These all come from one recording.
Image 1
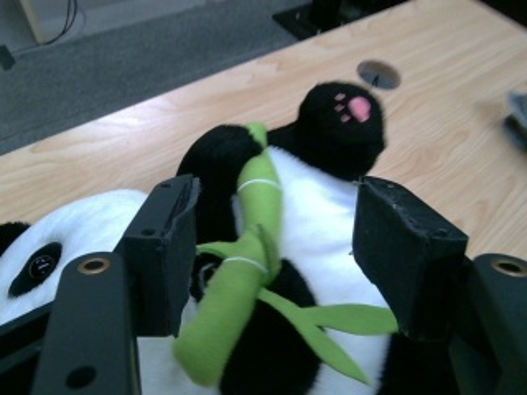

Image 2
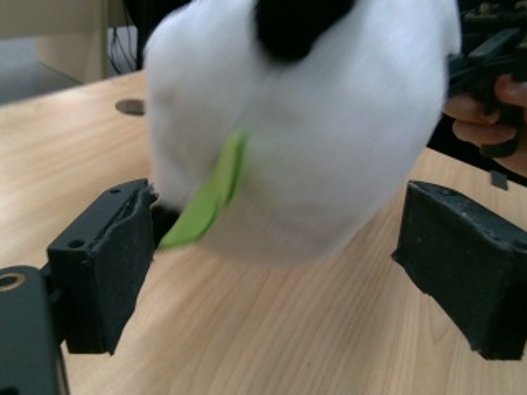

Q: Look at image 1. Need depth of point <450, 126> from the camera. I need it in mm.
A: 364
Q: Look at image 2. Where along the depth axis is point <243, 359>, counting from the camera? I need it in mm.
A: 215
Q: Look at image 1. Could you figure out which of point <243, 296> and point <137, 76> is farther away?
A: point <137, 76>
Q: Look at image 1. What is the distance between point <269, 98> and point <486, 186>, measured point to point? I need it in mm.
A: 211
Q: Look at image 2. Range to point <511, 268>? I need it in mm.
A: 67
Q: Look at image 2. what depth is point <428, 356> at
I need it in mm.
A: 250
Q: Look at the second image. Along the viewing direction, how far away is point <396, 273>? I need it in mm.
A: 308
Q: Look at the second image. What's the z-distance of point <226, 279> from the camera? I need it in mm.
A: 261
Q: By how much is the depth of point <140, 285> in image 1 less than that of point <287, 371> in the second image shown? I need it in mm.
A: 143
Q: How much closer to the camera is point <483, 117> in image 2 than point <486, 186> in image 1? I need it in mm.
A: 81
